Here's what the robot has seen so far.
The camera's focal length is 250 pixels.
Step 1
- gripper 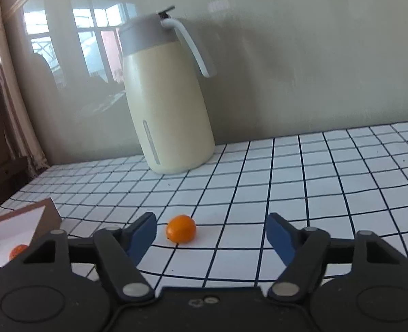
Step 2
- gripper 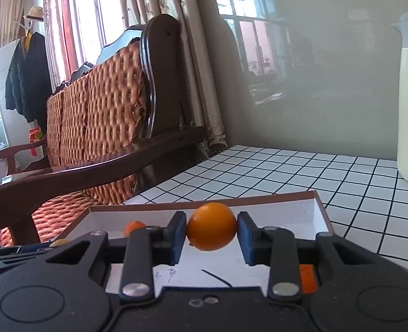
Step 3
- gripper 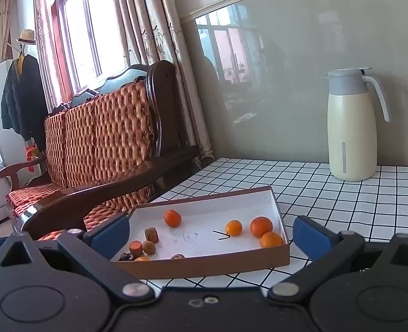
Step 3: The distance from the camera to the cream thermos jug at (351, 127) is 0.52 m.
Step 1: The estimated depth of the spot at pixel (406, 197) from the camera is 0.22 m.
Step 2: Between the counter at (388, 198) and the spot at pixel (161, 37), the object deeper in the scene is the spot at pixel (161, 37).
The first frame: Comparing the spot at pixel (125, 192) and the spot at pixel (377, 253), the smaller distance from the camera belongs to the spot at pixel (377, 253).
